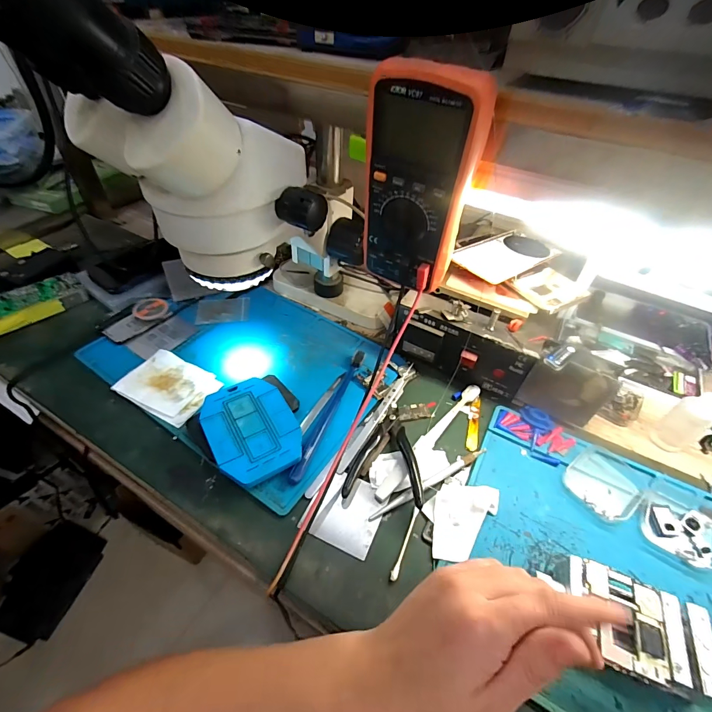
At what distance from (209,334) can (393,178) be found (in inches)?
12.63

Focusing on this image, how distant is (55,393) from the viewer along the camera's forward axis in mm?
414

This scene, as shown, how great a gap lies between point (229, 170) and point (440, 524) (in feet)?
1.11

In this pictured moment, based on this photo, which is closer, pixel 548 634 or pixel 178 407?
pixel 548 634

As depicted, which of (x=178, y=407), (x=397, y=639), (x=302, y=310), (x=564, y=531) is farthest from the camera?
(x=302, y=310)

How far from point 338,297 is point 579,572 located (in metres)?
0.42

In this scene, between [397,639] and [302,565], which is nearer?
[397,639]

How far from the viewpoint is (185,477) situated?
360mm

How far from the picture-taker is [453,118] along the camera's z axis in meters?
0.25

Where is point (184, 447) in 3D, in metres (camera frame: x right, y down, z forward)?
(-0.178, 0.095, 0.382)

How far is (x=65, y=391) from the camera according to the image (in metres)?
0.41

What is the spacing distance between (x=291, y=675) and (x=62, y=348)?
1.481ft

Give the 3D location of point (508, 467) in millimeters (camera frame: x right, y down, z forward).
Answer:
(159, 116, 382)

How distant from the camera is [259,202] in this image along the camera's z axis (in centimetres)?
29.2

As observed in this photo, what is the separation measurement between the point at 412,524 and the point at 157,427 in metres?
0.28

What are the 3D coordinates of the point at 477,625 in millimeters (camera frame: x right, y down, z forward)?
(64, 142, 194)

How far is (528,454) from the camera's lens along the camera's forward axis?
395mm

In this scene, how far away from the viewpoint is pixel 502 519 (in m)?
0.35

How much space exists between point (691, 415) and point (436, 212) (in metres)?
0.34

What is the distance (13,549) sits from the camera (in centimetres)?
87.9

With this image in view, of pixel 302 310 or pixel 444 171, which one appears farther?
pixel 302 310

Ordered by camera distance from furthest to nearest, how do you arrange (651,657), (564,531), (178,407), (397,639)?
(178,407) → (564,531) → (651,657) → (397,639)

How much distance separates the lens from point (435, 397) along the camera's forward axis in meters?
0.45
